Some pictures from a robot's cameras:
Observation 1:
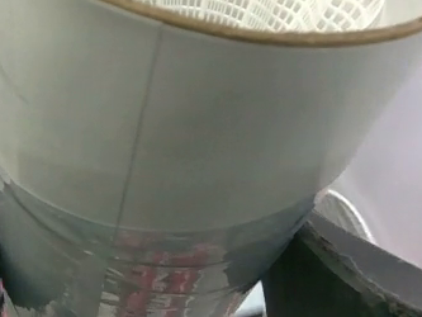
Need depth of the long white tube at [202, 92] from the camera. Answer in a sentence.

Relative to the camera, the long white tube at [202, 92] sits at a depth of 6.2 cm.

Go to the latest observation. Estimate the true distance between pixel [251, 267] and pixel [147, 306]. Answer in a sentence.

Measured point to point, pixel [251, 267] and pixel [147, 306] are 2.0 cm apart.

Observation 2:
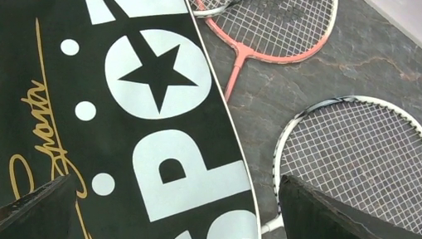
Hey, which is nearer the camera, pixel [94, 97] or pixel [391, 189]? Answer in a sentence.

Of pixel [94, 97] and pixel [391, 189], the one in front from the camera's view is pixel [94, 97].

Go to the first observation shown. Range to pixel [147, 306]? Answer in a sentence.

As far as I can tell, pixel [147, 306] is 10.0 cm from the camera.

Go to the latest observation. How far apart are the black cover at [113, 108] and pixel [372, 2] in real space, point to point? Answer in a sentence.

The Euclidean distance from the black cover at [113, 108] to pixel [372, 2] measures 41.2 cm.

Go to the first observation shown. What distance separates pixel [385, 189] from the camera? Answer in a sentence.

The camera sees pixel [385, 189] at a depth of 72.0 cm.

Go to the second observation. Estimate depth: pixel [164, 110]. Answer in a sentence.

The distance between the lens and pixel [164, 110] is 33.2 cm.

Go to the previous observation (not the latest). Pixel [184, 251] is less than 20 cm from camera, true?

Yes

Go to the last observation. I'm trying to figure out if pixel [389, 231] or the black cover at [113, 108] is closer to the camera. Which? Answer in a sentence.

Between pixel [389, 231] and the black cover at [113, 108], the one more in the foreground is pixel [389, 231].

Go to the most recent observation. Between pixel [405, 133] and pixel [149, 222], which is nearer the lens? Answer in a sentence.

Measured from the camera, the closer of pixel [149, 222] and pixel [405, 133] is pixel [149, 222].

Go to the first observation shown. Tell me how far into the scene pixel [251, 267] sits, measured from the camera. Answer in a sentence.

As far as I can tell, pixel [251, 267] is 10.1 cm from the camera.

